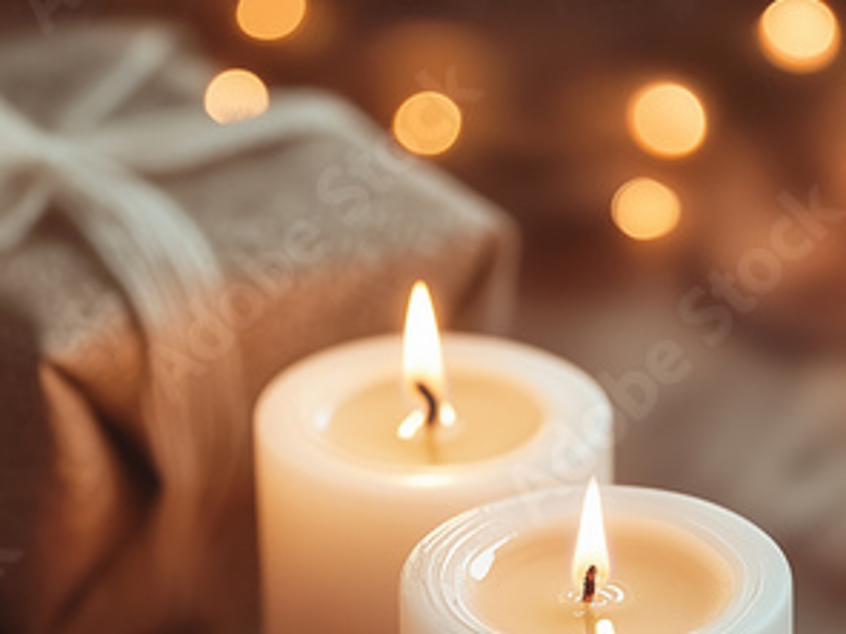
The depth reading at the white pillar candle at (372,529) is 69 cm.
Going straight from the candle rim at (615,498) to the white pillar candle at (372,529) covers 5 cm.
